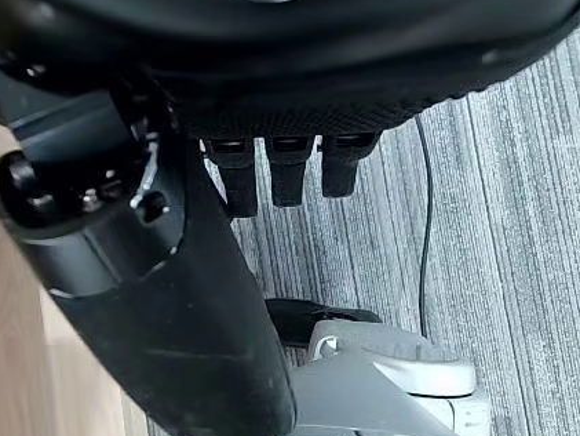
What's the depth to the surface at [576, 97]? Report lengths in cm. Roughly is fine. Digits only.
60

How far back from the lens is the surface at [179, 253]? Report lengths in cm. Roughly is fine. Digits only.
6

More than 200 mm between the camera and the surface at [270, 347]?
no

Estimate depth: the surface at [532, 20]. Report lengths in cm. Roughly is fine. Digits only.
5

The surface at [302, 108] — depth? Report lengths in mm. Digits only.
63

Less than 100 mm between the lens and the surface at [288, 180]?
no

